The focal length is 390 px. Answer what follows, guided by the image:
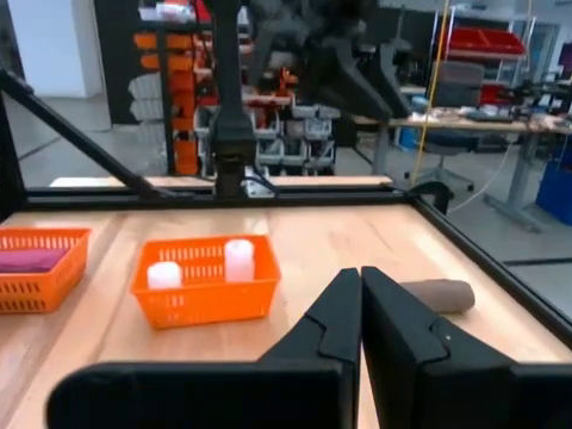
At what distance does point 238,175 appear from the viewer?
0.72m

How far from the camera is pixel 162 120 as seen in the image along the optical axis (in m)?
2.65

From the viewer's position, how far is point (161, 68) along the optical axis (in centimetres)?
237.4

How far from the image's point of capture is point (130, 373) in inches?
1.43

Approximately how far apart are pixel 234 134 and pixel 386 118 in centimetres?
40.7

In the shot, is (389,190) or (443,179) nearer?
(389,190)

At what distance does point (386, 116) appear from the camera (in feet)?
1.00

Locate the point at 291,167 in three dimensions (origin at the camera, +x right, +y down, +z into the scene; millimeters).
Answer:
(38, -288, 2386)

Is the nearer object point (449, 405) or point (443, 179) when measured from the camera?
point (449, 405)

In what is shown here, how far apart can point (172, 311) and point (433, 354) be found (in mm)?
379

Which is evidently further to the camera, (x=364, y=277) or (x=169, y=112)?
(x=169, y=112)

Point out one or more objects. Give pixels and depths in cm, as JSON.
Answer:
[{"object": "brown cylinder", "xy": [437, 296], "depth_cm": 43.3}]

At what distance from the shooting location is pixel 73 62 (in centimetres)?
472.1

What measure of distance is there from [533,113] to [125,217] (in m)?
2.86

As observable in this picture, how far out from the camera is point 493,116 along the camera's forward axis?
2495 mm

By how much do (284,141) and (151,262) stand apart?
1.99 metres

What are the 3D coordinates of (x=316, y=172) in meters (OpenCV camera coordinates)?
(0.195, -0.265, 2.427)

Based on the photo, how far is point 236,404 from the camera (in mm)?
36
